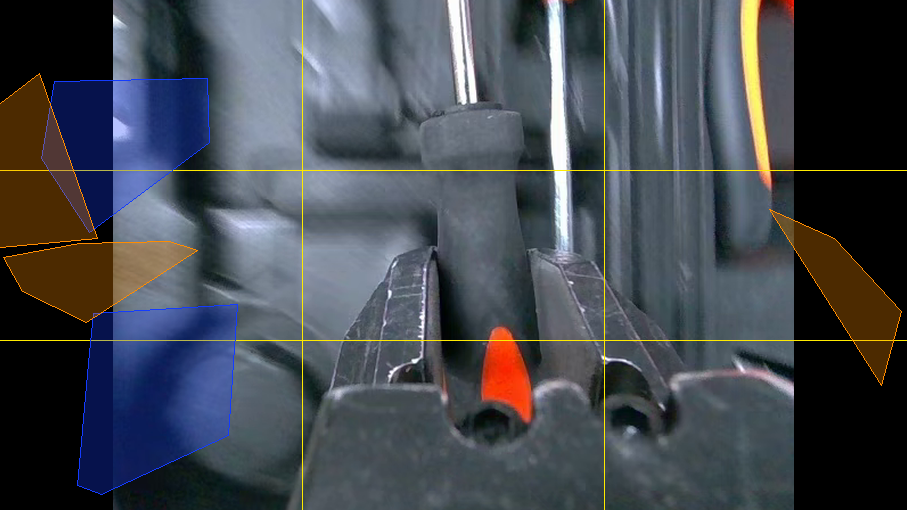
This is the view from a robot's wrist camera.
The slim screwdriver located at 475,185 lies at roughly 0.09 m from the camera.
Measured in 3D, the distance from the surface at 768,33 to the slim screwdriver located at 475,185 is 0.10 m.
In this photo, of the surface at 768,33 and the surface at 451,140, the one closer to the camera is the surface at 451,140.
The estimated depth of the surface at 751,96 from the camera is 0.12 m.
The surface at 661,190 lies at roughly 0.12 m from the camera.
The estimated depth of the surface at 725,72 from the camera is 0.12 m.
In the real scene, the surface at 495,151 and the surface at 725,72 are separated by 0.08 m, point to point.
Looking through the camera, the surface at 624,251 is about 0.12 m away.
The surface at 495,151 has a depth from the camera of 0.09 m.
